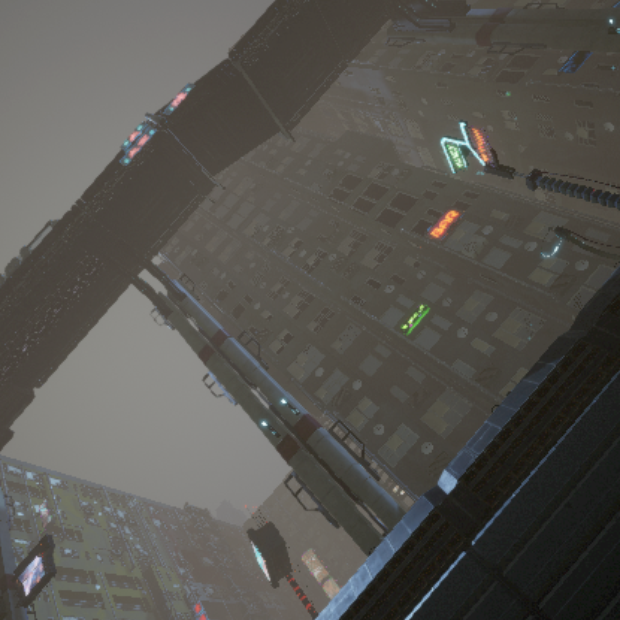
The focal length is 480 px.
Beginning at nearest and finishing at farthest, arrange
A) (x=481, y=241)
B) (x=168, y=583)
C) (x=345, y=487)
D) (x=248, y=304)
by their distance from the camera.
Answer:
(x=345, y=487) < (x=481, y=241) < (x=248, y=304) < (x=168, y=583)

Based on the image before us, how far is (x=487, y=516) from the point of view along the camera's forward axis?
11256 millimetres

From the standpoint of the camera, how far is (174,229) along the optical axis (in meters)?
35.5

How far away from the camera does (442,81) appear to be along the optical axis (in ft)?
128

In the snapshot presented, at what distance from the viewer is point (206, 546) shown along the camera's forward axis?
65.5 metres

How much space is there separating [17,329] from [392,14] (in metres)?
31.7

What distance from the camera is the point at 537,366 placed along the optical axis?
1326 centimetres

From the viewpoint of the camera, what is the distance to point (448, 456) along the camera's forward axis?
871 inches

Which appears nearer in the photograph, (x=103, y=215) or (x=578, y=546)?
(x=578, y=546)

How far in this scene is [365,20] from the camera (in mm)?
33253

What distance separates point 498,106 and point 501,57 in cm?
317

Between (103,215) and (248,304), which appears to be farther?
(248,304)

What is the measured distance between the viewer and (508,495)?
1127 cm

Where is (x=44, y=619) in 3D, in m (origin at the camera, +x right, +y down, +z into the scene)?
(-22.87, 26.68, 39.10)

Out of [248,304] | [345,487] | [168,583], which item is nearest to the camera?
[345,487]

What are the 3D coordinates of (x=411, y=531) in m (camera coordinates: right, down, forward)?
(2.77, 6.01, 12.18)

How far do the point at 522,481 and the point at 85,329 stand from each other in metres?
31.7

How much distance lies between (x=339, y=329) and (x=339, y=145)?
64.5ft

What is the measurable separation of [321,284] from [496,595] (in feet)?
80.0

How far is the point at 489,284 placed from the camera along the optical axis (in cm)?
2786

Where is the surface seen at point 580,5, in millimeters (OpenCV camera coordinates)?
(19695, -21750, 36934)

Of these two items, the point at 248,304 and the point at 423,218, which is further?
the point at 248,304

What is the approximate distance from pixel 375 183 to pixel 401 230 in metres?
6.33
